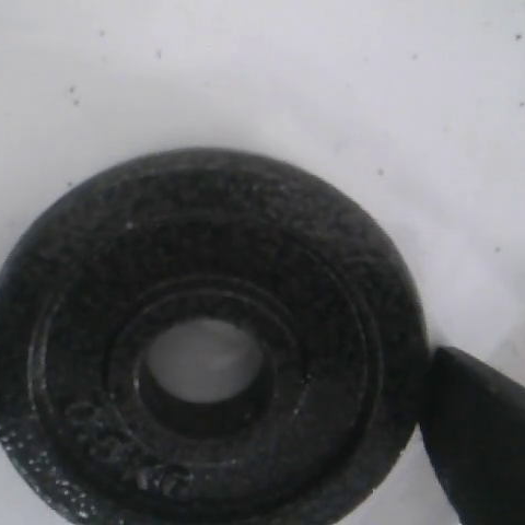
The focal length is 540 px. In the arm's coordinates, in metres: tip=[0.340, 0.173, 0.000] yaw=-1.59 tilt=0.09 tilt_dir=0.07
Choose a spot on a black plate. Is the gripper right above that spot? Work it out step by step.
Black plate: pixel (203, 252)
Where the gripper would land: (208, 382)
Gap right in the picture: about -0.002 m
Gap up in the picture: about 0.033 m
Picture right, in the arm's axes = (cos(yaw), sin(yaw)) = (cos(-1.59), sin(-1.59)) = (-0.019, -1.000)
Picture up, in the arm's axes = (-sin(yaw), cos(yaw)) = (1.000, -0.019)
Move = gap right * picture right + gap up * picture up = -0.002 * (-0.019, -1.000) + 0.033 * (1.000, -0.019) = (0.033, 0.001) m
Target = tip + move = (0.340, 0.173) + (0.033, 0.001) = (0.373, 0.174) m
Distance to move = sqrt(0.033^2 + 0.001^2) = 0.033 m
Lined up (within 0.02 m)? 0.033 >= 0.02, so no
